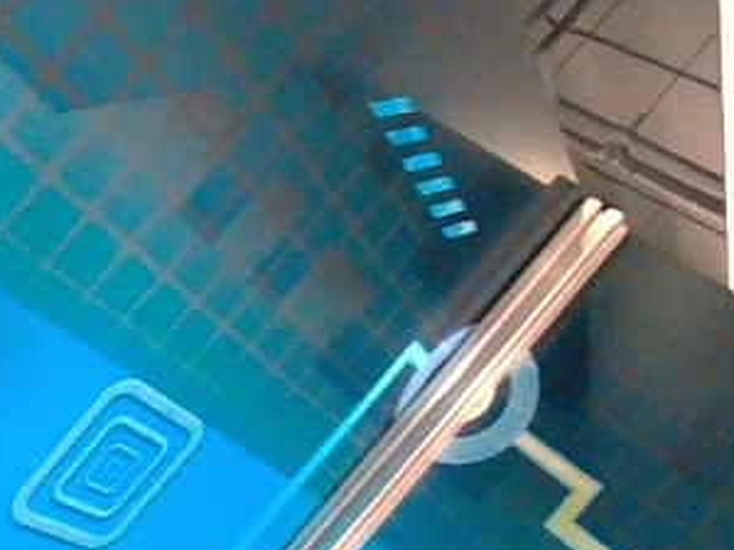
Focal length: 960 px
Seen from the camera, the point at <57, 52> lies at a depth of 40.8 centimeters.
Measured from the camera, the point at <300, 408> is 71.0 centimeters away.
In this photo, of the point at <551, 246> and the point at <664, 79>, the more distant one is the point at <664, 79>.
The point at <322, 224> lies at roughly 61.4 centimeters from the camera.
